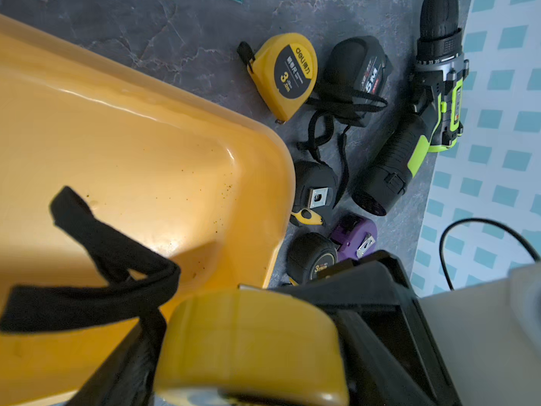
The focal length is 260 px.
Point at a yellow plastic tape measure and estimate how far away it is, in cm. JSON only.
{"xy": [251, 349], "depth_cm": 6.9}
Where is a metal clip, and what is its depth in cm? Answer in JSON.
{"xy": [313, 191], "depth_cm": 25.8}
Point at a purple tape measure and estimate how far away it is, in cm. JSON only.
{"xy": [353, 235], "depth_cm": 34.7}
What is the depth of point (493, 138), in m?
0.454
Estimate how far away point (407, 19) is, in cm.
31.8
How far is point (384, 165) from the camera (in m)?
0.315
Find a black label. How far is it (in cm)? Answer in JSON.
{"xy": [287, 74], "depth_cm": 21.5}
